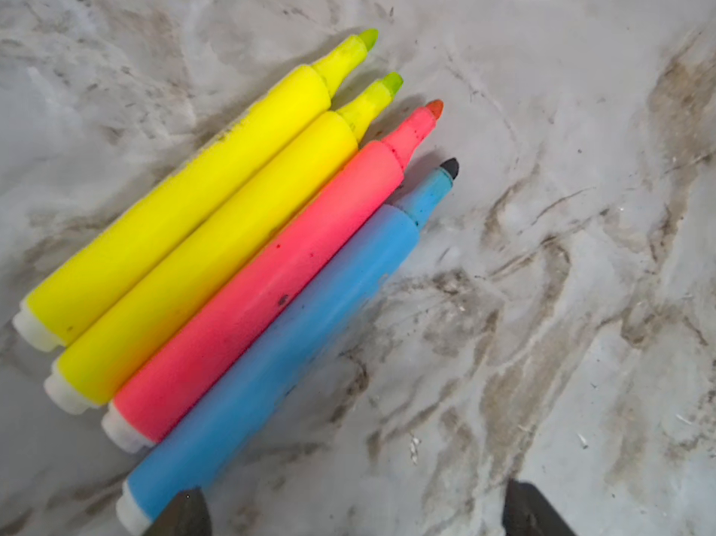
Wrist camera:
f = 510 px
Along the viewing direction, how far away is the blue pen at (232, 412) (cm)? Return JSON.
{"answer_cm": 12.4}
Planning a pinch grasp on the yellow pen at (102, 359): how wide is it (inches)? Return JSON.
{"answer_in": 0.6}
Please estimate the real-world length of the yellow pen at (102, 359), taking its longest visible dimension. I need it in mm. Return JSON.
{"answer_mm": 119}
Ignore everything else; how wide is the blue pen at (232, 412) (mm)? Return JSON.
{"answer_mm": 14}
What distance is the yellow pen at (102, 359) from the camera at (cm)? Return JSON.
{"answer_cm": 12.1}
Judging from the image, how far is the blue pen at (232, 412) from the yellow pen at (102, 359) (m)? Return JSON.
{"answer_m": 0.033}
